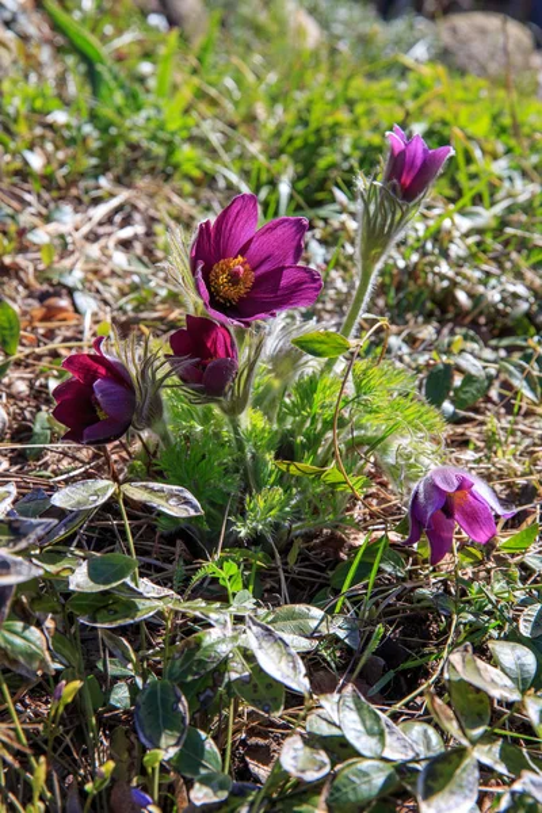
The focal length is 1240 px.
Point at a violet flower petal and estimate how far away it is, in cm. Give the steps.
Location: (279, 292)
Edge pixels: (232, 312), (320, 277)
Apparent span = √((320 - 232)² + (312 - 277)²) = 95 px
Real span ≈ 4.1 cm
Distance = focal length · real span / apparent span = 1240 · 4.1 / 95 = 53.5 cm
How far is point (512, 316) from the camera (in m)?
0.780
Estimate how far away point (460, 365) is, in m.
0.686
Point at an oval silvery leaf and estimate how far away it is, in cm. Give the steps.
Location: (164, 497)
Edge pixels: (121, 487), (201, 508)
Apparent span = √((201 - 121)² + (508 - 487)²) = 83 px
Real span ≈ 3.5 cm
Distance = focal length · real span / apparent span = 1240 · 3.5 / 83 = 52.3 cm
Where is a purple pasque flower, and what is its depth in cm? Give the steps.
Location: (251, 264)
Edge pixels: (195, 239), (317, 296)
Apparent span = √((317 - 195)² + (296 - 239)²) = 135 px
Real span ≈ 5.9 cm
Distance = focal length · real span / apparent span = 1240 · 5.9 / 135 = 54.2 cm
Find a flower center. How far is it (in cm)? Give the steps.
Location: (231, 279)
Edge pixels: (218, 301), (243, 258)
Apparent span = √((243 - 218)² + (301 - 258)²) = 50 px
Real span ≈ 2.2 cm
Distance = focal length · real span / apparent span = 1240 · 2.2 / 50 = 54.6 cm
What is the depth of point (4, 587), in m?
0.473
